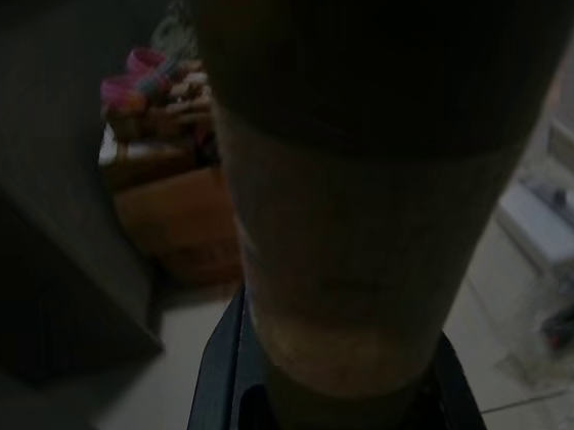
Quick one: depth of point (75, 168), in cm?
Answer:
89.2 cm.
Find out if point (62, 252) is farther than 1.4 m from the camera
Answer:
No.
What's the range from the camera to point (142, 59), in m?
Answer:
1.038 m.
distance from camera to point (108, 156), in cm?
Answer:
91.0 cm.
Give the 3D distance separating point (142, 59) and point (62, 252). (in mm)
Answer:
521 mm.
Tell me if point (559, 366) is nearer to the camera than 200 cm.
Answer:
Yes.
